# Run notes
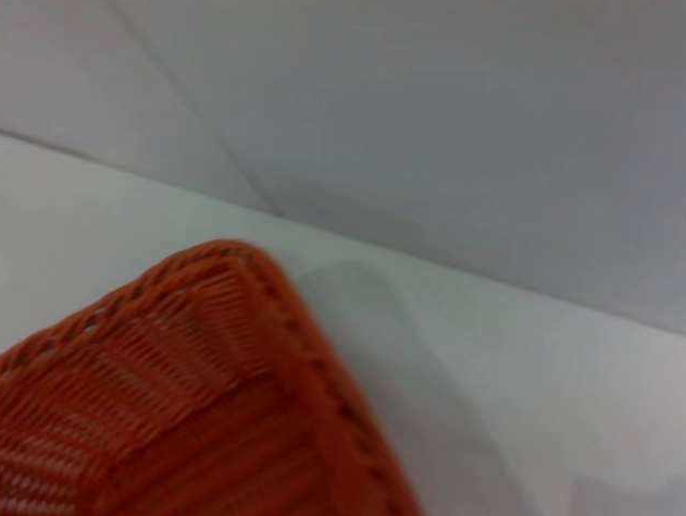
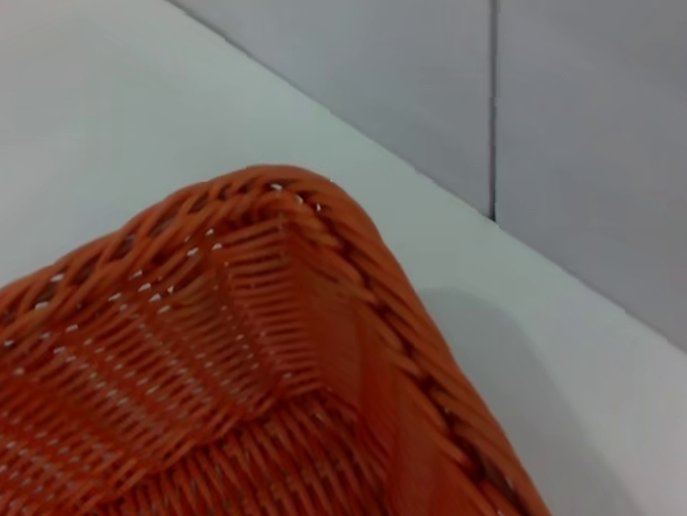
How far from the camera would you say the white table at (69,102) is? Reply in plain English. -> The z-distance from the camera to the white table at (69,102) is 434 mm.
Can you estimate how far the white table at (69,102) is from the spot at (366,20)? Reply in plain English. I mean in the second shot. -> distance from the spot at (366,20) to the white table at (69,102) is roughly 199 mm
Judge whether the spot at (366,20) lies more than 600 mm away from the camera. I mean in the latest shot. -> No
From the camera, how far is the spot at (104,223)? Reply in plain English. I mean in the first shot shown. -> The picture puts the spot at (104,223) at a depth of 477 mm.
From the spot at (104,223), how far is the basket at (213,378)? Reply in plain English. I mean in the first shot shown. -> As the crow flies, the spot at (104,223) to the basket at (213,378) is 173 mm.
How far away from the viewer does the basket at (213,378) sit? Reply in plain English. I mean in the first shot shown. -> The camera is separated from the basket at (213,378) by 368 mm.
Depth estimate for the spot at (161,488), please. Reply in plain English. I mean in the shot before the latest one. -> The range from the camera to the spot at (161,488) is 361 mm.
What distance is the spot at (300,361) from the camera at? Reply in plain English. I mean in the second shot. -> The spot at (300,361) sits 291 mm from the camera.
